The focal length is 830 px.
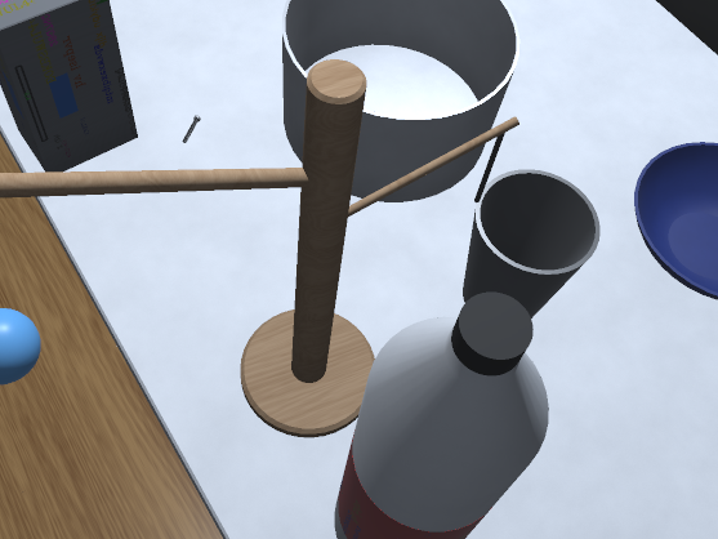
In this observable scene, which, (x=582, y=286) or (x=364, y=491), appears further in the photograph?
(x=582, y=286)

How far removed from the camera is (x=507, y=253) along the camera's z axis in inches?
23.83

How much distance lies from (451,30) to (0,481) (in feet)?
3.37

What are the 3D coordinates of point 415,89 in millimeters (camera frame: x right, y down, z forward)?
(55, -175, 805)

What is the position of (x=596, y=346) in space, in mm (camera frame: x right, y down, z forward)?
(195, 63, 684)

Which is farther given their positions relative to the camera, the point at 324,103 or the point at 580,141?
the point at 580,141

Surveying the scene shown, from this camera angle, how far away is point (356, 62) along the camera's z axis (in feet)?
2.68

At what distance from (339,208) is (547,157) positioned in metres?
0.40

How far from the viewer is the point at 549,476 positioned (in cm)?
62.4

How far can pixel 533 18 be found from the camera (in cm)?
87.7

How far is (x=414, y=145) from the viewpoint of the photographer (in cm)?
66.7

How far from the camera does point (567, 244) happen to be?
558 millimetres

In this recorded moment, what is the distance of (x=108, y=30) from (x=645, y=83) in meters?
0.53

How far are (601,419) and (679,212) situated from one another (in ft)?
0.74

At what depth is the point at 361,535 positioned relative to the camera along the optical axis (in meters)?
0.51

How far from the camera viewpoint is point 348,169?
0.41 meters

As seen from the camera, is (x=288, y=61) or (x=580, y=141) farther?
(x=580, y=141)
